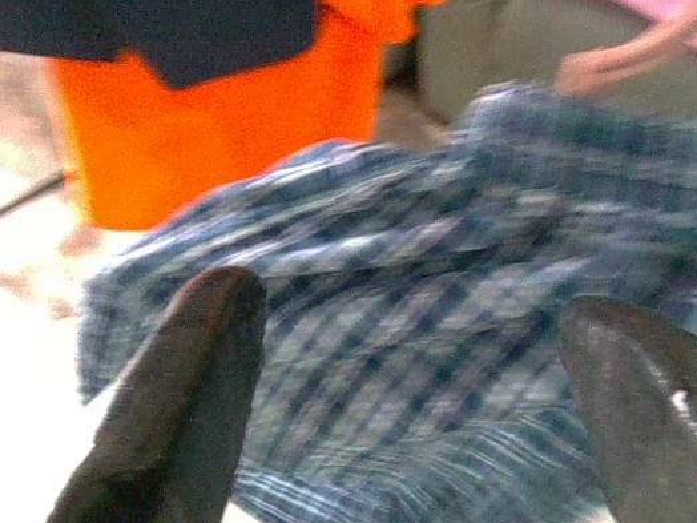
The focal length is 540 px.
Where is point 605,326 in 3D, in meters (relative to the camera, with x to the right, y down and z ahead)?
(0.040, 0.010, 0.081)

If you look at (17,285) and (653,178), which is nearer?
(653,178)

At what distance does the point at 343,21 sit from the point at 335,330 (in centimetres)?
60.0

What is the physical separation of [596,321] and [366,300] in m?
0.10

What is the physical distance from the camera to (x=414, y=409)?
186mm

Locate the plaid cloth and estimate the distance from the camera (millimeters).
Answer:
[478, 261], 166 millimeters

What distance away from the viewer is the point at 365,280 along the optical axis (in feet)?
0.59

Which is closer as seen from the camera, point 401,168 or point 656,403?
point 656,403

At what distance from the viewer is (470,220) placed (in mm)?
165

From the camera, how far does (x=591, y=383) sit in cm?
8.6

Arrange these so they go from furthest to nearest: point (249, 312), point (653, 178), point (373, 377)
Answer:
1. point (373, 377)
2. point (653, 178)
3. point (249, 312)

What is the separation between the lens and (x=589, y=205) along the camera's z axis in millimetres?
154

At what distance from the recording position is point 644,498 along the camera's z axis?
69mm

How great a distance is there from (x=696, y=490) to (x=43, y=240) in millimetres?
1108

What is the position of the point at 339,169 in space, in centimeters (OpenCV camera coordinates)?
(-0.3, -3.1, 18.3)

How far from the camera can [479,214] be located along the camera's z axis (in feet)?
0.54

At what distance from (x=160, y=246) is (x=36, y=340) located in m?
0.80

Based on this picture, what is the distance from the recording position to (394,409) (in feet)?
0.62
